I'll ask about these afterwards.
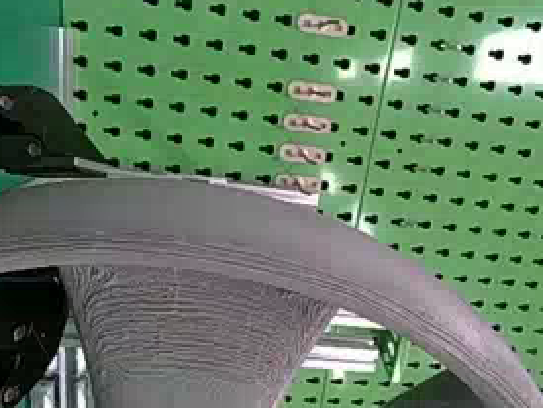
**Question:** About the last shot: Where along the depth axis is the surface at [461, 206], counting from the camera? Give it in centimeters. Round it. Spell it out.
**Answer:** Seventy-six centimetres.

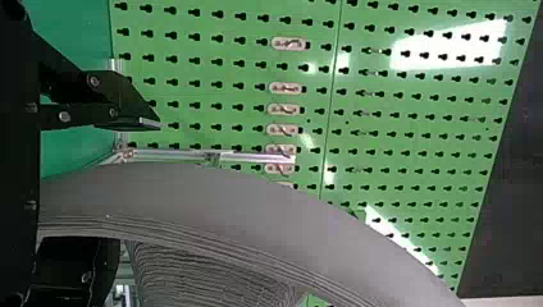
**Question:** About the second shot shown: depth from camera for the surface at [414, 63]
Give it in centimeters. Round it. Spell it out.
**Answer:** Sixty-seven centimetres.

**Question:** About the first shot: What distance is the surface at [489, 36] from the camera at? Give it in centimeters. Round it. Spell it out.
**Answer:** Sixty-eight centimetres.

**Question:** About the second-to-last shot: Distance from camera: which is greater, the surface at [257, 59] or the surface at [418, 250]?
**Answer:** The surface at [418, 250].

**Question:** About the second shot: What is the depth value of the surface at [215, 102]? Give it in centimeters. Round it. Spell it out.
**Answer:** Sixty-five centimetres.

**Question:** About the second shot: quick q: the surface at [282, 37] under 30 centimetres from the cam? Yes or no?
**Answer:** No.

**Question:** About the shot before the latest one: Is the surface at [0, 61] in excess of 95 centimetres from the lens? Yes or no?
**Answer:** No.

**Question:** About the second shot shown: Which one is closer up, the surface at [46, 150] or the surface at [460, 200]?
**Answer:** The surface at [46, 150].

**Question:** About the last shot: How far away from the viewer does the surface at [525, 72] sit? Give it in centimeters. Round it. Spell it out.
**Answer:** Seventy-nine centimetres.

